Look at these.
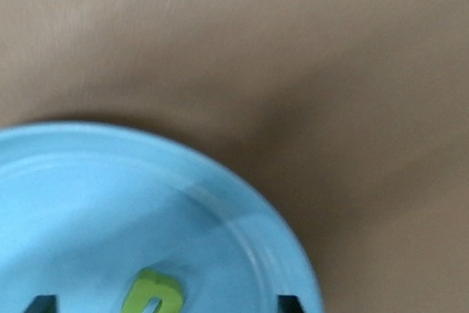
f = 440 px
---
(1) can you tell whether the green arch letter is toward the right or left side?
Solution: Left
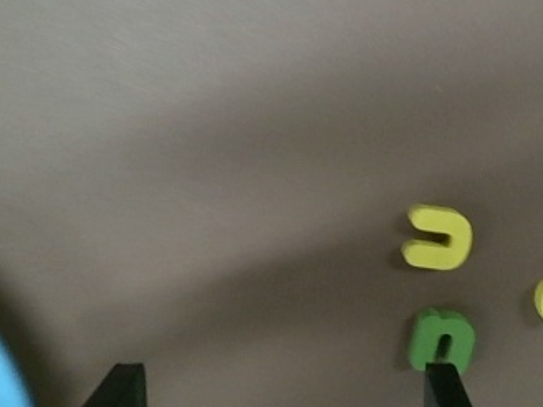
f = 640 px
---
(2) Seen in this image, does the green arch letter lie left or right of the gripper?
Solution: Right
